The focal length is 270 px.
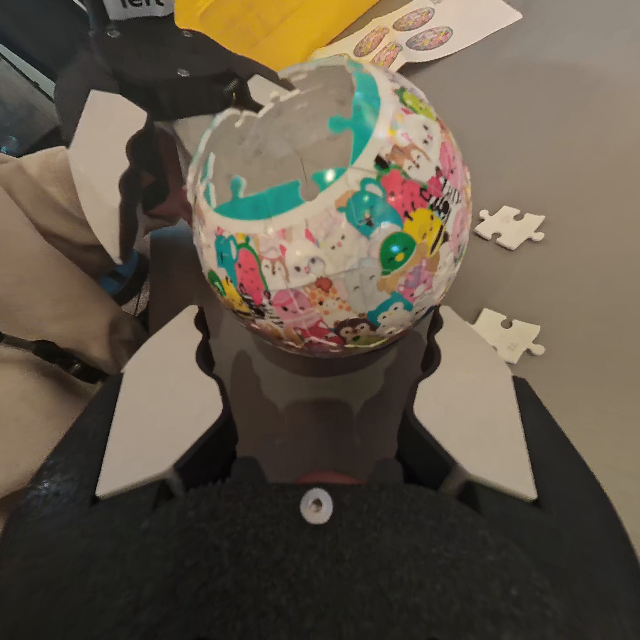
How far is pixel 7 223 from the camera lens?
21.8 centimetres

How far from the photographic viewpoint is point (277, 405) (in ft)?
0.619

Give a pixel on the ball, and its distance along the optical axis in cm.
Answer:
[329,259], 8.4 cm

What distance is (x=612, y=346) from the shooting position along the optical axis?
0.437ft

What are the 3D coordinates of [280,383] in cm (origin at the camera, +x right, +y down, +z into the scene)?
(-2.9, 4.6, 19.5)

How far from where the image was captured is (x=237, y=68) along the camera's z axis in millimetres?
169

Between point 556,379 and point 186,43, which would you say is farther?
point 186,43

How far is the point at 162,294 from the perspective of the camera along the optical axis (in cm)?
29.0

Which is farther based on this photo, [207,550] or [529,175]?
[529,175]

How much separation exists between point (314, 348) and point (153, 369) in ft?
0.184

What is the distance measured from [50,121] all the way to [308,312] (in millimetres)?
5054

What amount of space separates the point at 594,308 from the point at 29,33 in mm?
1423

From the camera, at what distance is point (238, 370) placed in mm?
213

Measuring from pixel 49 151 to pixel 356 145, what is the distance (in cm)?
32.5

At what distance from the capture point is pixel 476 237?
182 mm

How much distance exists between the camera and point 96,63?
5.52 inches

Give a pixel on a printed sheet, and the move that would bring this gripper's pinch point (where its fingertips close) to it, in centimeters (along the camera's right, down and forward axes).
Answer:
(415, 31), offset (10.8, -31.2, 15.6)

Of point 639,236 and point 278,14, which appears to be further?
point 278,14

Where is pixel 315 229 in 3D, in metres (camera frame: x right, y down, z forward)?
(-0.001, -0.028, 0.082)
